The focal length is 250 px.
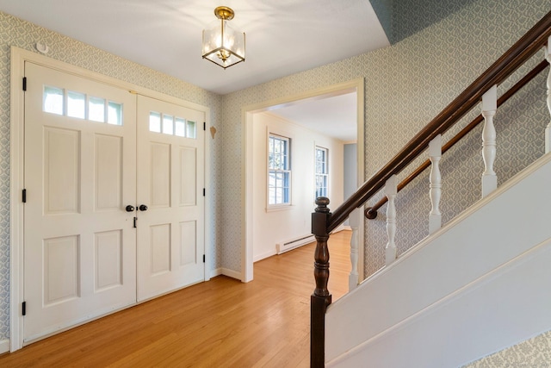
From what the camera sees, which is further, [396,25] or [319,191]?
[319,191]

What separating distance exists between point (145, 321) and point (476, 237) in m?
2.55

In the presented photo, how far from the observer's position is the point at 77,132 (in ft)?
7.09

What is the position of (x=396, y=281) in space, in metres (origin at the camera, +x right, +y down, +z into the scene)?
(0.58, 0.47, 1.21)

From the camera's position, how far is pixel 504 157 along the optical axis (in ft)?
5.61

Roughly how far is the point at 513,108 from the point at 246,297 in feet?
9.18

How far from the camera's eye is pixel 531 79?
5.19 ft

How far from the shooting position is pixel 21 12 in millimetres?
1804

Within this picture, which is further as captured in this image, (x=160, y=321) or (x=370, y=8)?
(x=160, y=321)

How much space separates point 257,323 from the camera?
2.23 metres

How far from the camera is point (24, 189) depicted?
1.90 meters

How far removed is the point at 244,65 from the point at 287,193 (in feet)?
9.40

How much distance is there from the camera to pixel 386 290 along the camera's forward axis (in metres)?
1.24

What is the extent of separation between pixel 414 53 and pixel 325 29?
2.53 ft

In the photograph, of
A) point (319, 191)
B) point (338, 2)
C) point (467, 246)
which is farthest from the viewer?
point (319, 191)

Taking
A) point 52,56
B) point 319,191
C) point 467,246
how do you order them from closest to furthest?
point 467,246 < point 52,56 < point 319,191

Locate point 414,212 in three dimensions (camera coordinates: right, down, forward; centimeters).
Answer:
(111, 23, 201)

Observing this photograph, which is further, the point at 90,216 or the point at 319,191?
the point at 319,191

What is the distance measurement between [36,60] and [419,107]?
3.05 meters

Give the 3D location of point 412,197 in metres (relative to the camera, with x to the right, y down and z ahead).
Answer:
(1.10, 0.11, 2.02)

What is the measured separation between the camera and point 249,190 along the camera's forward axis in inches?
127

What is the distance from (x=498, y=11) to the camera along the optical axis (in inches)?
69.3

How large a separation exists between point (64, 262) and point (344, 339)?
2279mm
